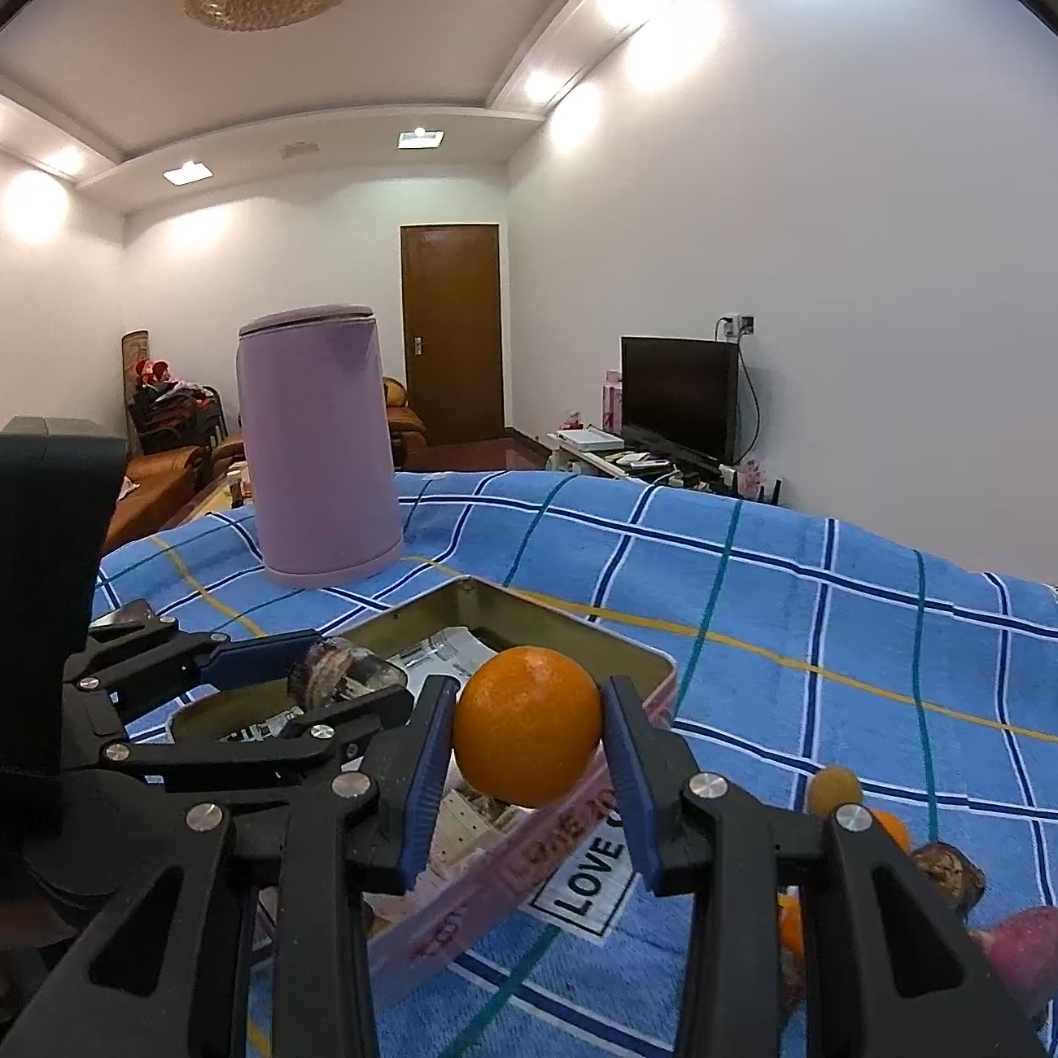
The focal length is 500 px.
1. Distance of the orange @ (525,736) from the lens (cm)?
10.4 cm
2. Would you say the orange @ (525,736) is wider than 8 cm? Return a boolean.
false
3. Any idea how far the orange @ (525,736) is from the blue checked cloth @ (832,626) (cm)?
27.6 cm
